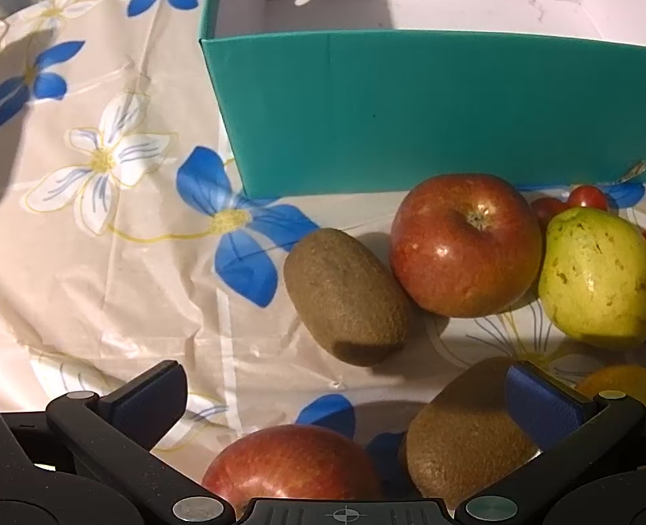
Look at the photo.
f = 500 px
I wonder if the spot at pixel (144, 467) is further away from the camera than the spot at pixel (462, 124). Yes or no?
No
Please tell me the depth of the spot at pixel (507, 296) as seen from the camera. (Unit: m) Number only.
0.202
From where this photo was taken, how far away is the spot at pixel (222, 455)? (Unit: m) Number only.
0.171
